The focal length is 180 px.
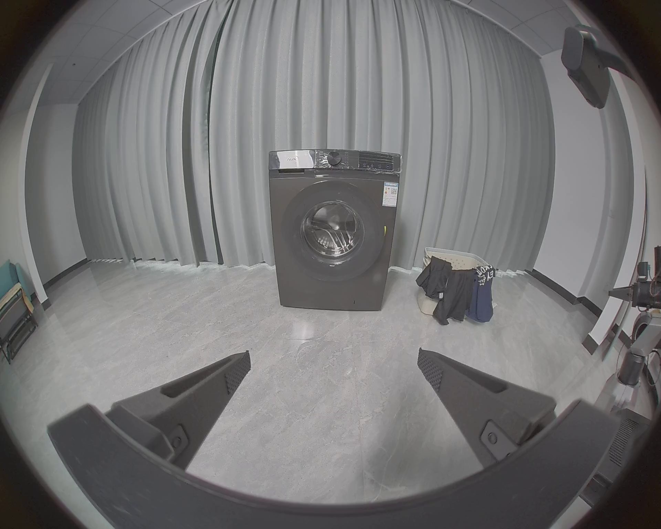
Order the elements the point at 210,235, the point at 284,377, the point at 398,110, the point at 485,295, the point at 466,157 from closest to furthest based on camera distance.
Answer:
the point at 284,377
the point at 485,295
the point at 398,110
the point at 466,157
the point at 210,235

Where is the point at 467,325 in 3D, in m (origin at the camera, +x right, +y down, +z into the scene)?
(0.810, 0.365, 0.872)

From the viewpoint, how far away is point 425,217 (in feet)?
4.55

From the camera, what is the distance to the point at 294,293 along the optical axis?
98.3 centimetres

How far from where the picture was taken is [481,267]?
77.1 centimetres

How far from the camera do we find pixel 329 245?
871 mm

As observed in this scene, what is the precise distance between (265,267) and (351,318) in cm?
94.2

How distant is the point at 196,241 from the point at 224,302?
2.451ft

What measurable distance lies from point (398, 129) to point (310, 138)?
647 millimetres

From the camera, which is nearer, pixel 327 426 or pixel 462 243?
pixel 327 426

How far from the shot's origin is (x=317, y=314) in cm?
99.7

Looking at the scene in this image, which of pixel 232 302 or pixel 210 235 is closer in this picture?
pixel 232 302

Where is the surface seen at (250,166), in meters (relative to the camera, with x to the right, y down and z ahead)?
(-0.636, -0.775, 1.240)

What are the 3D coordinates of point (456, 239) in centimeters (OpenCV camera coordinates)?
(117.4, -22.7, 145.4)

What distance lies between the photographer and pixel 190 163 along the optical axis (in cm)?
111.6

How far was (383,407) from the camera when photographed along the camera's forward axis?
0.51m

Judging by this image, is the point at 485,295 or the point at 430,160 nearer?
the point at 485,295

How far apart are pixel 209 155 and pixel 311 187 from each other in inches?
43.20

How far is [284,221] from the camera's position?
794 mm

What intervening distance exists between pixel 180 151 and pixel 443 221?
88.52 inches

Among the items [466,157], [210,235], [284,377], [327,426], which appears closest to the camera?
[327,426]

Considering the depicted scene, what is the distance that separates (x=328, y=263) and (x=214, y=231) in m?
1.19

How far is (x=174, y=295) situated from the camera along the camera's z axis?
3.504 ft
